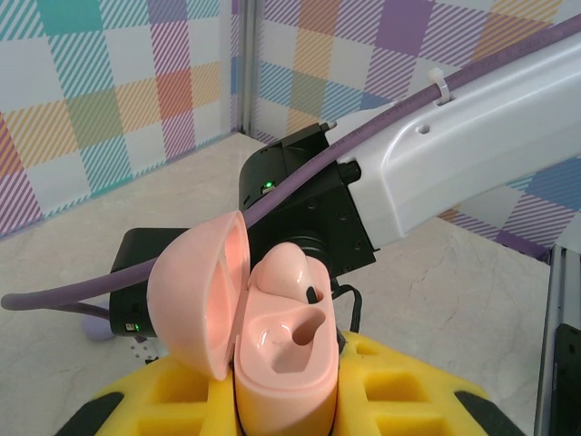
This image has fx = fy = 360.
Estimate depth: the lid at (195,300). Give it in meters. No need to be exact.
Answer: 0.06 meters
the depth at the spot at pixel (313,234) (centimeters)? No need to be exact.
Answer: 17 centimeters
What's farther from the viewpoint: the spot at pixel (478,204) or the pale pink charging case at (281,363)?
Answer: the spot at pixel (478,204)
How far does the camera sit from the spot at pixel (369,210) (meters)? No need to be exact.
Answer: 0.17 meters
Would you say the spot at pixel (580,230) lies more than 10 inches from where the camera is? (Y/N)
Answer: Y
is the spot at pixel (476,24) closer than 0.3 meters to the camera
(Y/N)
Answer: N
